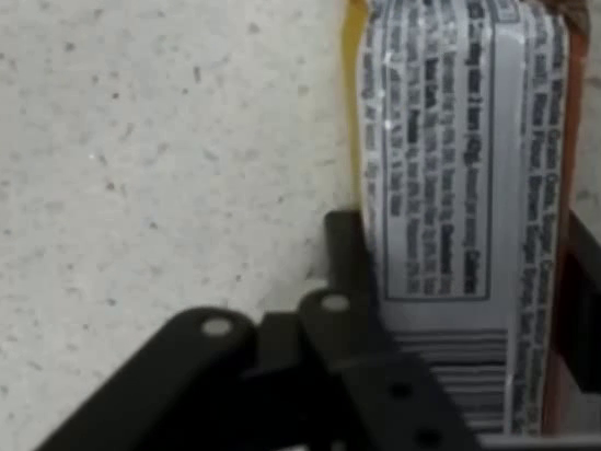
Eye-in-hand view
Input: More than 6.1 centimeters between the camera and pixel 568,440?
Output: Yes
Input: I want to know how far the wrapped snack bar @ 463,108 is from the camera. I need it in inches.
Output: About 5.1 inches
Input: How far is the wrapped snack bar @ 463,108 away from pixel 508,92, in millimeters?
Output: About 7 millimeters
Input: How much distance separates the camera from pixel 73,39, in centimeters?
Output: About 16.6 centimeters
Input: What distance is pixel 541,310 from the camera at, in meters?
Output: About 0.145 meters
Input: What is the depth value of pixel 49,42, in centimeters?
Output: About 16.7 centimeters
